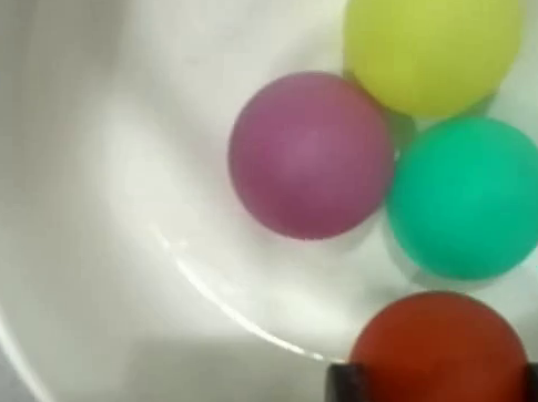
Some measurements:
A tight bounding box around the green ball at (471, 189) must grow to also include the purple ball at (310, 145). Which side edge has to be pushed outward, the left or right one?
A: left
B: right
A: left
From the camera's view, which side of the red ball at (437, 352) should you push, right or left, to slide it away from the purple ball at (310, 145)?
A: left
B: right
A: left
If you convert top-origin pixel y to y-up coordinates using y' = height - y, which has the larger y', the red ball at (437, 352) or the purple ball at (310, 145)?
A: the red ball
B: the purple ball
B: the purple ball
